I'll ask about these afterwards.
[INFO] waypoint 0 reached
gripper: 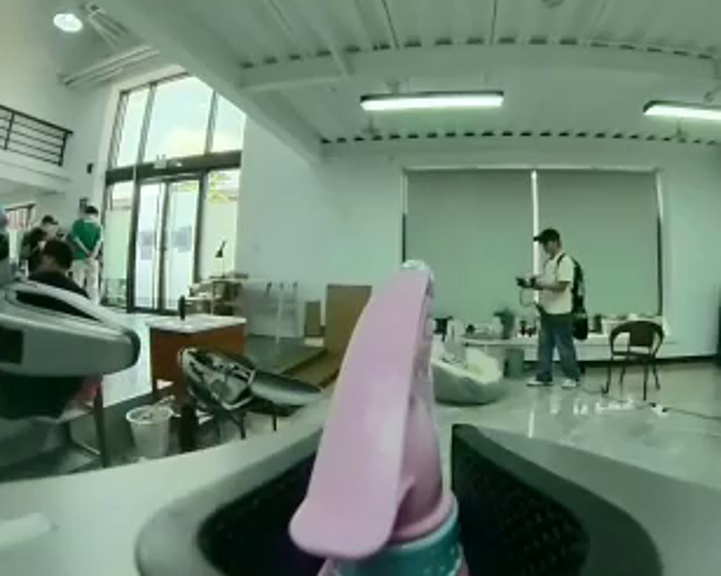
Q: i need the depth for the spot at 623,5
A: 1.53 metres from the camera.
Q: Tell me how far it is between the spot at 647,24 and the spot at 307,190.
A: Around 4.34 metres, point to point.
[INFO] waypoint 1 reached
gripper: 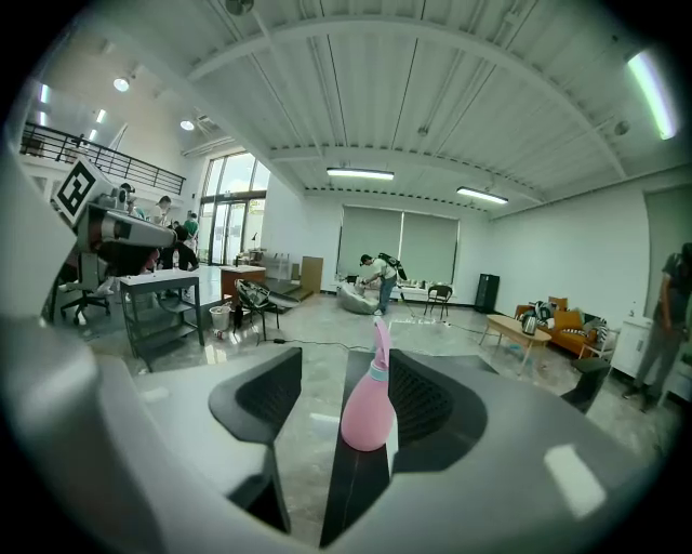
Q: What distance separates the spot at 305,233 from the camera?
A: About 4.71 metres from the camera.
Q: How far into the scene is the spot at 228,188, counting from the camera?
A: It's about 5.21 metres away.
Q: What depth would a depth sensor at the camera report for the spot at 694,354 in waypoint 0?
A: Around 3.42 metres.
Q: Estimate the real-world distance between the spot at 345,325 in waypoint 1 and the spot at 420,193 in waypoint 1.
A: They're about 3.74 metres apart.
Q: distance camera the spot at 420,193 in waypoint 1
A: I'd estimate 3.86 metres.
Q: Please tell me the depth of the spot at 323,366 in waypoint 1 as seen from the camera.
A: 1.50 metres.
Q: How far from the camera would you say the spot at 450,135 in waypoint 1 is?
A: Approximately 1.67 metres.
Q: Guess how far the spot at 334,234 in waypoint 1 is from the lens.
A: Depth: 4.62 metres.
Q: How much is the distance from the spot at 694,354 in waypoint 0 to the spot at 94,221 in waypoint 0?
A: That's roughly 9.20 metres.
